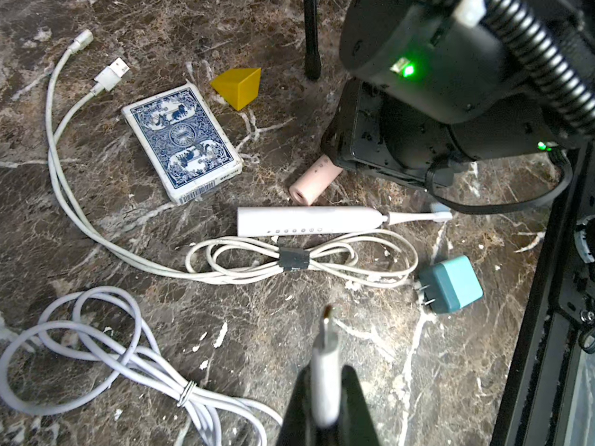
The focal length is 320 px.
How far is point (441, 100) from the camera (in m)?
0.127
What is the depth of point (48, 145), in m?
0.265
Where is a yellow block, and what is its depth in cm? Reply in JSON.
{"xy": [237, 85], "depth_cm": 29.5}
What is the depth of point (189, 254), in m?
0.256
